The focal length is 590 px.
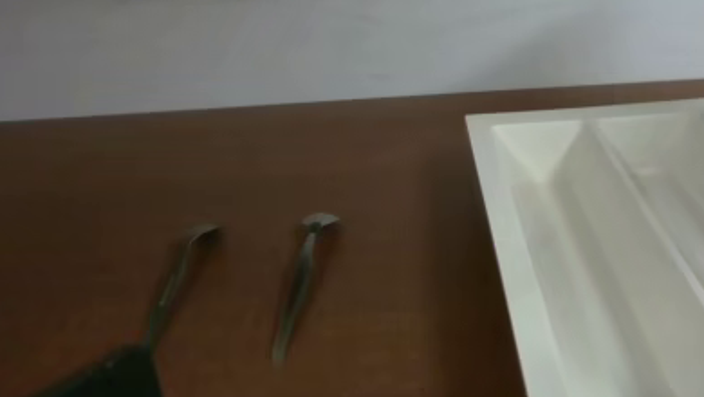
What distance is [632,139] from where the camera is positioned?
0.428m

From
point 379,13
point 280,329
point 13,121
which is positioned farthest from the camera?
point 13,121

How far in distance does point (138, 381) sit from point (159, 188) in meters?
0.447

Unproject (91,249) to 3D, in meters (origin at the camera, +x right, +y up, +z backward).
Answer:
(-0.187, -0.036, -0.460)

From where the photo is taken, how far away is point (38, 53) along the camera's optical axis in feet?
2.085

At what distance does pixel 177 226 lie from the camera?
0.470 meters

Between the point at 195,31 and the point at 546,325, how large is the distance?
0.476 m

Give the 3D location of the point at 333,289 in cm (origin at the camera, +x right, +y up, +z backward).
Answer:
(-1.1, -5.8, -38.5)

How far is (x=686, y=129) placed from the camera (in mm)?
415

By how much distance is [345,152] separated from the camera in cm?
53.8

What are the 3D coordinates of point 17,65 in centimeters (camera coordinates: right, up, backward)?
(-33.8, 13.7, -64.5)

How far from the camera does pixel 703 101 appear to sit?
41.9 centimetres

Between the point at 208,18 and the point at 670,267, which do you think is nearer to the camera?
the point at 670,267

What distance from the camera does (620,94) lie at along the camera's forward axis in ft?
1.873

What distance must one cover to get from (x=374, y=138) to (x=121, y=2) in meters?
0.282

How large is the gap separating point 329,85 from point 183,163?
168 millimetres

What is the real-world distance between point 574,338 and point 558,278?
51mm

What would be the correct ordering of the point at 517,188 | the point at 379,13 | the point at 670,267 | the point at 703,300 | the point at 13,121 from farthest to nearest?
the point at 13,121 > the point at 379,13 > the point at 517,188 > the point at 670,267 > the point at 703,300

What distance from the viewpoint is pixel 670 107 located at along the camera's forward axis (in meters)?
0.422

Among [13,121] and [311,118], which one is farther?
[13,121]

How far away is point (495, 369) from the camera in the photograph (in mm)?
314

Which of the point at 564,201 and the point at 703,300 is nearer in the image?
the point at 703,300

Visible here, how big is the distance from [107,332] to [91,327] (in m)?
0.014
